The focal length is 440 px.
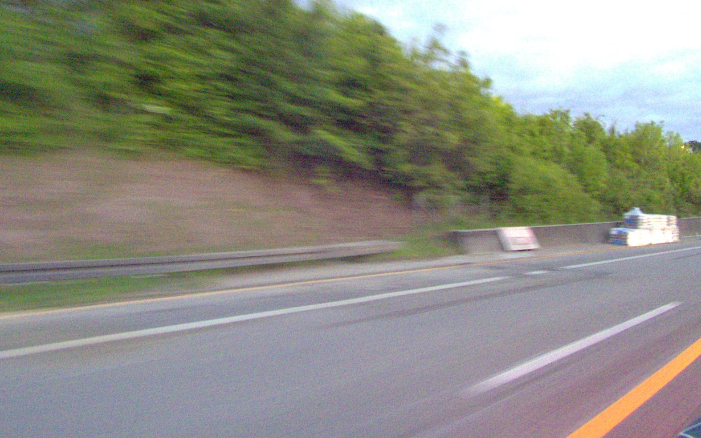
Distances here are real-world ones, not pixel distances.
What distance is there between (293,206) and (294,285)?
8.15 metres

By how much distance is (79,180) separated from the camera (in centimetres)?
1343

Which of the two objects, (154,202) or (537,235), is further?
(537,235)

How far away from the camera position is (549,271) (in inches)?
494

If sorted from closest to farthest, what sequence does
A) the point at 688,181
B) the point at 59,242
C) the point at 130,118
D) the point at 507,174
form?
the point at 59,242 → the point at 130,118 → the point at 507,174 → the point at 688,181

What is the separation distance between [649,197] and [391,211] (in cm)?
2917

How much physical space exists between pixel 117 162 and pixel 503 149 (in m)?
17.7

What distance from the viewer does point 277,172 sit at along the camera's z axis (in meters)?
18.9

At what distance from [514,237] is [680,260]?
227 inches

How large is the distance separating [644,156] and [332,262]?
53425mm

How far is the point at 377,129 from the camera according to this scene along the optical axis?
22026 millimetres

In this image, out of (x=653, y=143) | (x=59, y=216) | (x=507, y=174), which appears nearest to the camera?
(x=59, y=216)

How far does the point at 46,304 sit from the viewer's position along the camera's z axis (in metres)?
7.00

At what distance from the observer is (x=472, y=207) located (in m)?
24.8

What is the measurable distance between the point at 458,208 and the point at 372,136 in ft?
20.5

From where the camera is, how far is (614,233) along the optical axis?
85.0ft

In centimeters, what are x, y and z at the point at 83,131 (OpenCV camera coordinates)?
(-973, -306, 1581)

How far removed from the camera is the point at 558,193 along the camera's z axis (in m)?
25.2

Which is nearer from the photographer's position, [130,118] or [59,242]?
[59,242]

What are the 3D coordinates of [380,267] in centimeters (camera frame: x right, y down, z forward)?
(83, 130, 1239)

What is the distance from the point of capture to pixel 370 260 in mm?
13404

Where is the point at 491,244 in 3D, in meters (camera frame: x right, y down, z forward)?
(5.63, 0.98, 17.82)

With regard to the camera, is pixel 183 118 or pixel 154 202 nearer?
pixel 154 202
